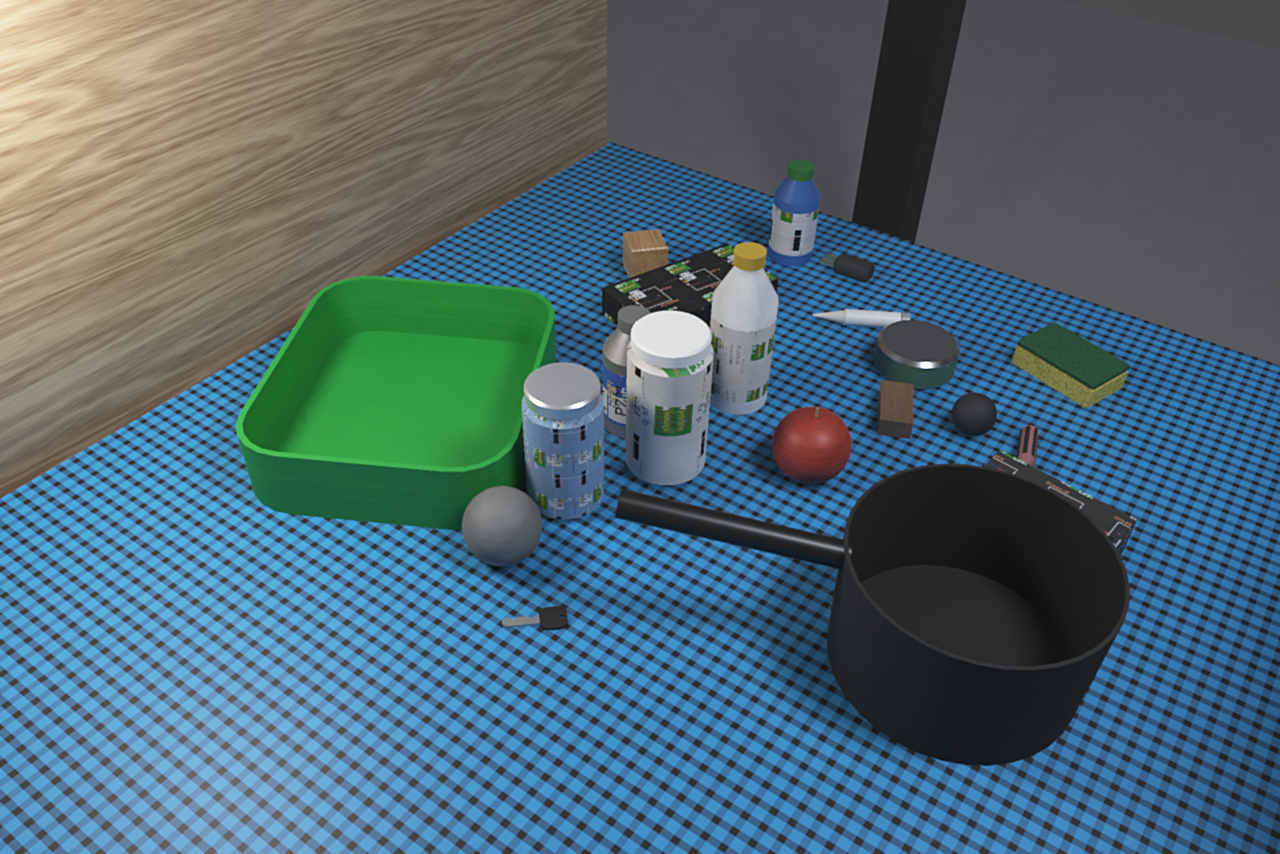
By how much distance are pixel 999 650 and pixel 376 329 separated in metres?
0.710

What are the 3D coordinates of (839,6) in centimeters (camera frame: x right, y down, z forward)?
(89.7, -189.1, 478.8)

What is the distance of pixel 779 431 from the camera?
0.968 metres

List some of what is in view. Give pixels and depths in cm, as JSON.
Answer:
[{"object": "jar", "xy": [668, 397], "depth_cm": 90.9}]

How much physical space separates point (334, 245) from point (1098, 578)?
0.852 meters

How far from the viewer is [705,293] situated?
3.828ft

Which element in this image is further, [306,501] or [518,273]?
[518,273]

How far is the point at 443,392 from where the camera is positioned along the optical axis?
1077 mm

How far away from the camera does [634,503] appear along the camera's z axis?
761mm

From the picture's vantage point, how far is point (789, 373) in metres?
1.119

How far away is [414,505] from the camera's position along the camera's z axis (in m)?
0.919

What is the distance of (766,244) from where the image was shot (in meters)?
1.322

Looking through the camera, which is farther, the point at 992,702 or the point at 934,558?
the point at 934,558

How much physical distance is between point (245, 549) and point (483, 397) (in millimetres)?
277

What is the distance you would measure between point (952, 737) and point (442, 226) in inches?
34.70

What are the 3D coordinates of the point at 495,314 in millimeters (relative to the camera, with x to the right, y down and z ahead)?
(-153, -119, 1126)

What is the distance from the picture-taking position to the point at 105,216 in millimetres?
949

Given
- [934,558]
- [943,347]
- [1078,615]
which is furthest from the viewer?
[943,347]
